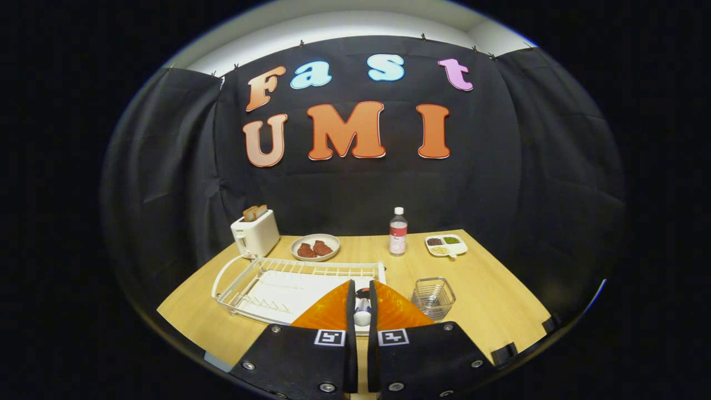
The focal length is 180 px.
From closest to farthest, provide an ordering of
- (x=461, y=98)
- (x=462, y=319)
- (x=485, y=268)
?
(x=462, y=319) → (x=485, y=268) → (x=461, y=98)

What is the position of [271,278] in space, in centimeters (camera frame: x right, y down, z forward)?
(-27.0, 24.8, 46.8)

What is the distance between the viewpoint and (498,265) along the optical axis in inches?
17.89

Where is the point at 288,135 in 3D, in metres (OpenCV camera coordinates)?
(-0.335, -0.382, 0.737)

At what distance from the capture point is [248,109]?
69.0 centimetres

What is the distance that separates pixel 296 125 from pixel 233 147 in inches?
16.45

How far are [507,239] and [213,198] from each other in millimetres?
1630

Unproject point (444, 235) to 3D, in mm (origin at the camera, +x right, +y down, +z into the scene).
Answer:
(357, 134, 703)

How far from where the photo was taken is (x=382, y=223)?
33.44 inches

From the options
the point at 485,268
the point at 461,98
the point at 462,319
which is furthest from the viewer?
the point at 461,98

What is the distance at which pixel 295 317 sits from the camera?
0.326 metres

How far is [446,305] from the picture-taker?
0.882 feet

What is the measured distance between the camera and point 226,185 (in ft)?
2.628

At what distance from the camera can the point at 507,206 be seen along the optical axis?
709 mm

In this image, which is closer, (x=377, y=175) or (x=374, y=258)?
(x=374, y=258)

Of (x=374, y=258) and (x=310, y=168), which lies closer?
(x=374, y=258)

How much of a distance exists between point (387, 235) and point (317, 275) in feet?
1.486

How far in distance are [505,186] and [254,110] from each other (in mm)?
1358

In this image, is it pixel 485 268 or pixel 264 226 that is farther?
pixel 264 226

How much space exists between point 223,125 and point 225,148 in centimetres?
15.8

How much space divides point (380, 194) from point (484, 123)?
67.8 cm

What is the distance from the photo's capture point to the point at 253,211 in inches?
23.77

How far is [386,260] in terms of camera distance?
0.598 meters
